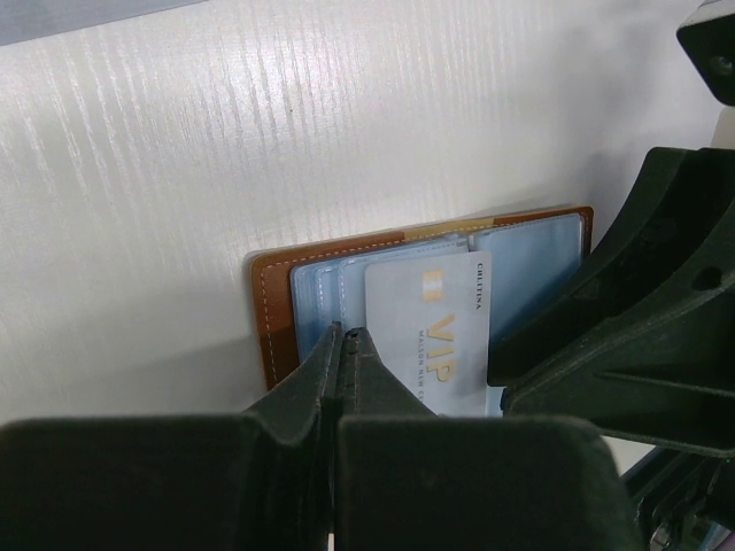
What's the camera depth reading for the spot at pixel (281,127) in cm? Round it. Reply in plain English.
About 14 centimeters.
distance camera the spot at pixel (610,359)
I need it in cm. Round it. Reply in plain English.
It's 16 centimeters away.
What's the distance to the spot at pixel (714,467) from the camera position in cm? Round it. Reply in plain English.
Depth: 37 centimeters.
